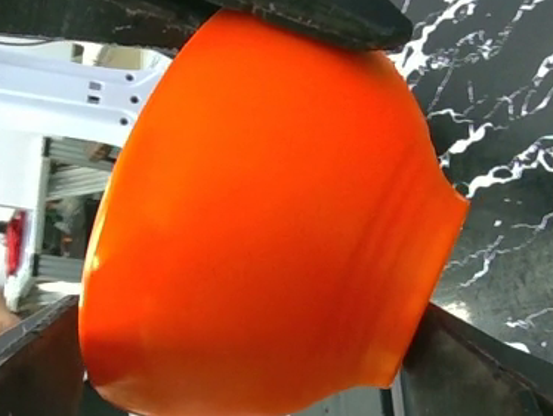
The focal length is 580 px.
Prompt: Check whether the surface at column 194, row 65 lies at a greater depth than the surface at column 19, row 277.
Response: no

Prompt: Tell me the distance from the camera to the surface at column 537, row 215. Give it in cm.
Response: 34.5 cm

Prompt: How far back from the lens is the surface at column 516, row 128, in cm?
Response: 36.7 cm

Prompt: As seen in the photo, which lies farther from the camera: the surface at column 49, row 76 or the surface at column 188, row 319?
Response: the surface at column 49, row 76

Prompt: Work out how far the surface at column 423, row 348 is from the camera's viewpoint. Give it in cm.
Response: 12.6 cm

